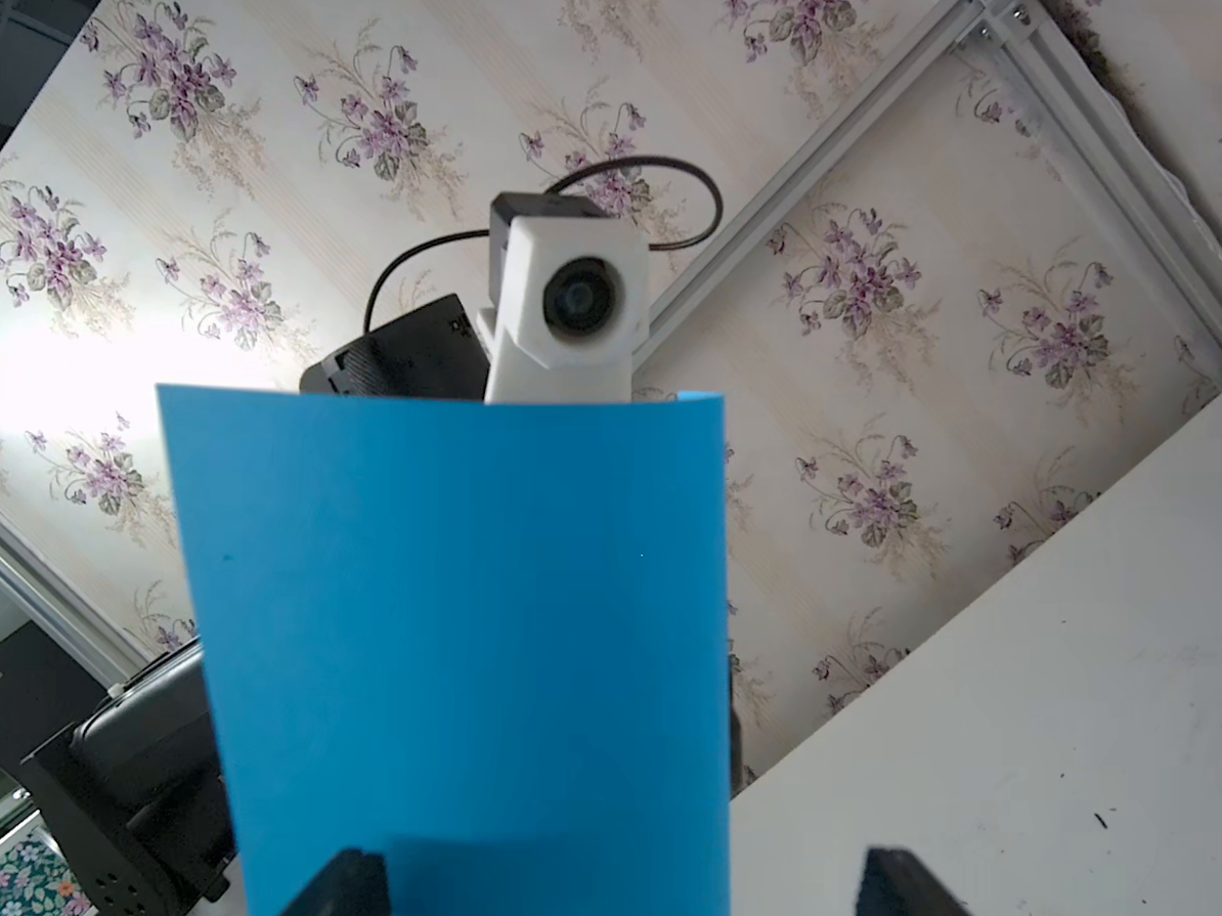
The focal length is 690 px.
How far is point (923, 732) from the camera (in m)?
0.575
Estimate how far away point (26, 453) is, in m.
0.724
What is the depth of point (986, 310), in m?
0.648
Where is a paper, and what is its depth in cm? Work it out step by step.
Pixel: (380, 749)
Endpoints: (220, 750), (727, 746)
Size in the image = sqrt((727 - 220)^2 + (750 - 746)^2) = 507 px
Real size: about 7.2 cm
Distance from the camera = focal length * real size / size in the image = 690 * 7.2 / 507 = 9.8 cm
